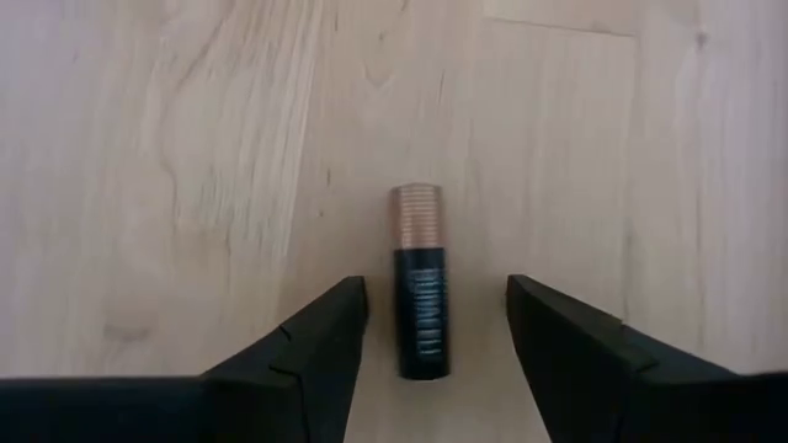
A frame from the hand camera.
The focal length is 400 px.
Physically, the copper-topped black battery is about 5 cm in length.
